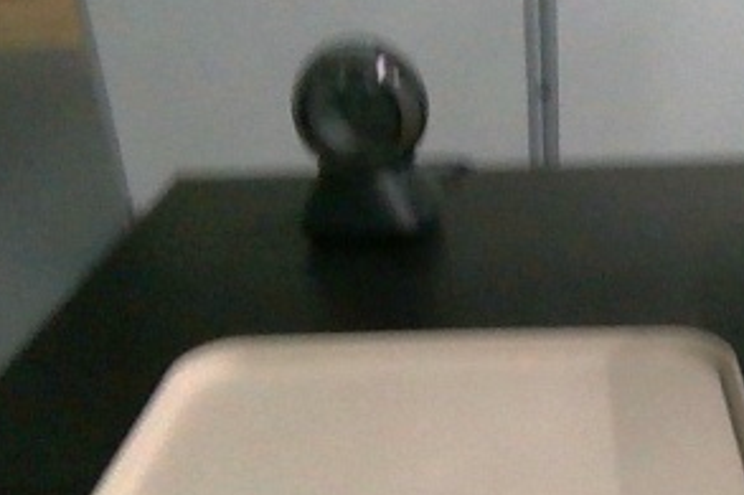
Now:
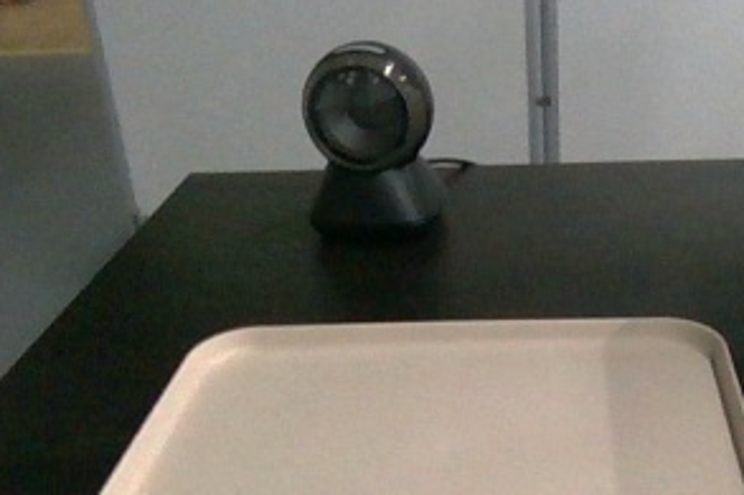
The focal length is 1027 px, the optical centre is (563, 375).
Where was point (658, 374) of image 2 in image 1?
[665, 393]
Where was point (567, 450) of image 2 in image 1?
[569, 477]
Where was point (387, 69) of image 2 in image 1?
[378, 63]
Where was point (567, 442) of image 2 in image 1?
[569, 469]
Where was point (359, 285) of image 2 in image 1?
[351, 295]
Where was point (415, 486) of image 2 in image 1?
out of view
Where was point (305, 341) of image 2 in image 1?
[295, 357]
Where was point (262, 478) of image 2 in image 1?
out of view
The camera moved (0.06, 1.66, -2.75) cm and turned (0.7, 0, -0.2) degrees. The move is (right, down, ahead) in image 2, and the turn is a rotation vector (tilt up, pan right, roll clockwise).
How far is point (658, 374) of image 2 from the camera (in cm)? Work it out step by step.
In image 1: (665, 393)
Lens distortion: small
Without the rotation = (665, 393) rotated by (-0.7, 0, 0.2) degrees = (665, 406)
Disparity in y = 406 - 374 = 32 px
Pixels from centre = 406 - 375 = 31 px
Depth = (focal length * move down - pixels from centre * move ahead) / disparity = (1027 * 1.66 - 31 * (-2.75)) / 32 = (1704.82 - (-85.25)) / 32 = 1790.07 / 32 = 55.9 cm
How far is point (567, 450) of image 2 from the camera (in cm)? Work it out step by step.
In image 1: (569, 477)
Lens distortion: small
Without the rotation = (569, 477) rotated by (-0.7, 0, 0.2) degrees = (569, 490)
Disparity in y = 490 - 450 = 40 px
Pixels from centre = 490 - 375 = 115 px
Depth = (focal length * move down - pixels from centre * move ahead) / disparity = (1027 * 1.66 - 115 * (-2.75)) / 40 = (1704.82 - (-316.25)) / 40 = 2021.07 / 40 = 50.5 cm
